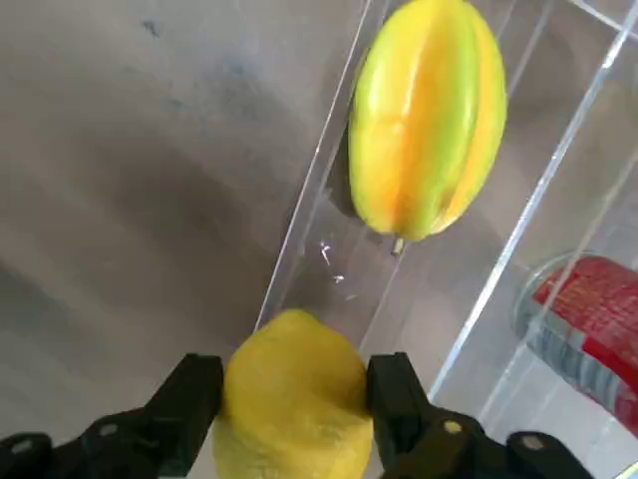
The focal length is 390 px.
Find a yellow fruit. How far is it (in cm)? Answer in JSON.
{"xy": [293, 419], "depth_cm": 12.2}
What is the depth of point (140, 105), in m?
0.178
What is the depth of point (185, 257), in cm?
21.0
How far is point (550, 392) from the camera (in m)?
0.322
